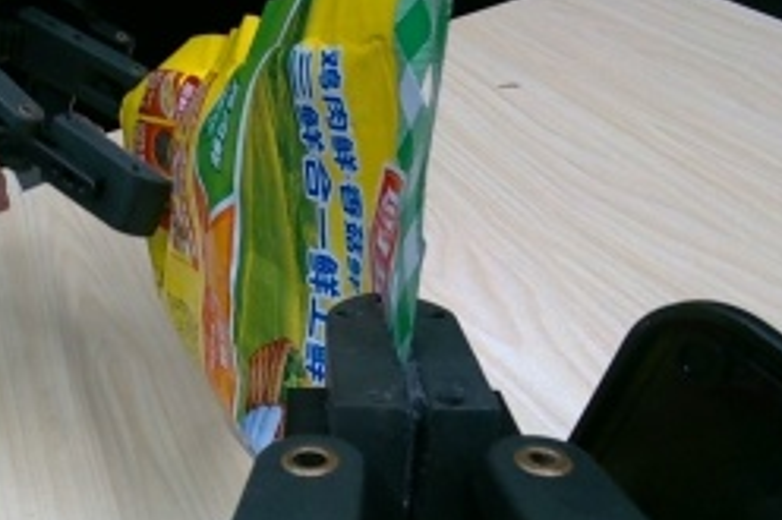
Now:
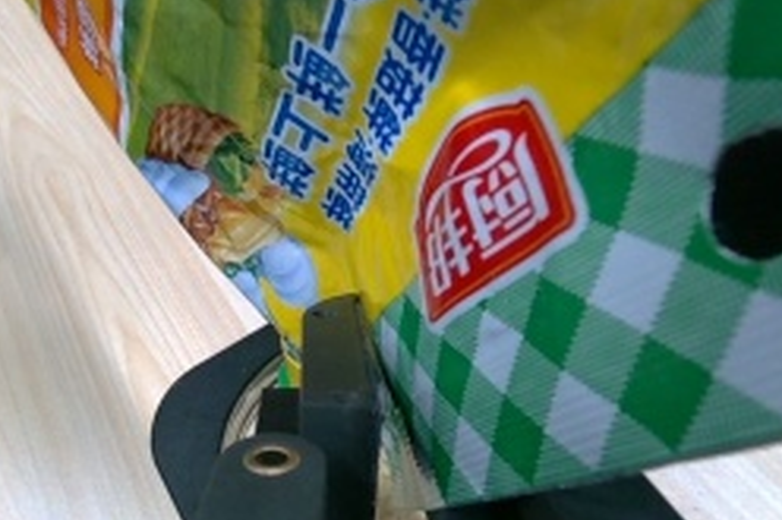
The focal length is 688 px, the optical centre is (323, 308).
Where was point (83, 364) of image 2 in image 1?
out of view
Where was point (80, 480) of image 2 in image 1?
out of view
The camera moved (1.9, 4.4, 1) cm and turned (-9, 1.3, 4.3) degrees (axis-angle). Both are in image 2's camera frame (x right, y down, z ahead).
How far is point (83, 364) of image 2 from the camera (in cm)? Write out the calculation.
Same point in image 1: out of view, so can't triangulate
Depth by eye ≈ 25.5 cm
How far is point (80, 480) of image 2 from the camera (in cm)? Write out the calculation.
Same point in image 1: out of view, so can't triangulate
Depth by eye ≈ 22.9 cm
